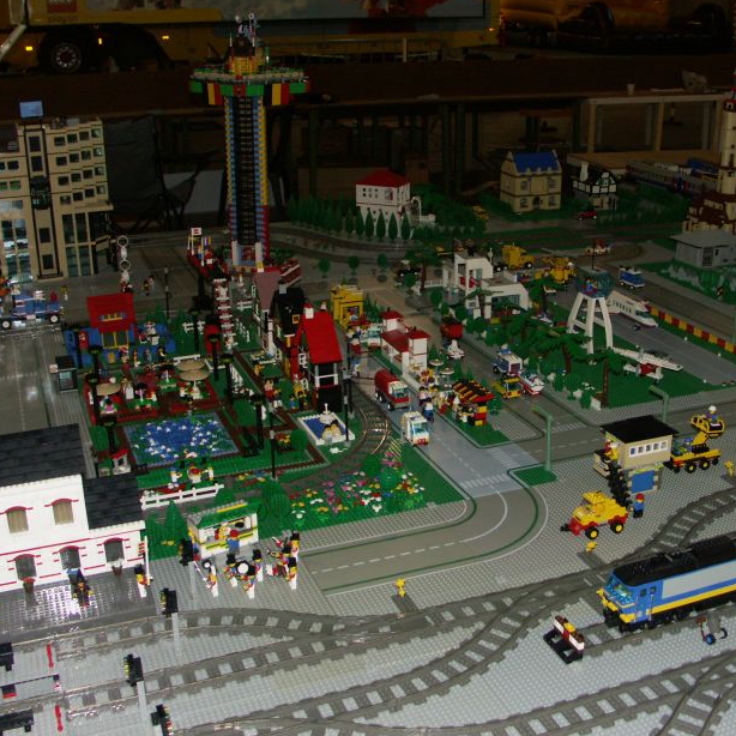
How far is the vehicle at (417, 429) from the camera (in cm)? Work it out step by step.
Edge pixels: (415, 410), (415, 446)
True span ≈ 7.1 cm
Span in pixels = 446 - 410 = 36 px
Focal length ≈ 990 px
Depth = focal length * true span / span in pixels = 990 * 7.1 / 36 = 195.2 cm
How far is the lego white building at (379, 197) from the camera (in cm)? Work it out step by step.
Edge pixels: (354, 197), (411, 197)
True span ≈ 21.4 cm
Span in pixels = 411 - 354 = 57 px
Depth = focal length * true span / span in pixels = 990 * 21.4 / 57 = 371.7 cm
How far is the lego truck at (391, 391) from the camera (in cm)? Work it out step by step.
Edge pixels: (388, 369), (388, 409)
True span ≈ 8.9 cm
Span in pixels = 409 - 369 = 40 px
Depth = focal length * true span / span in pixels = 990 * 8.9 / 40 = 220.3 cm
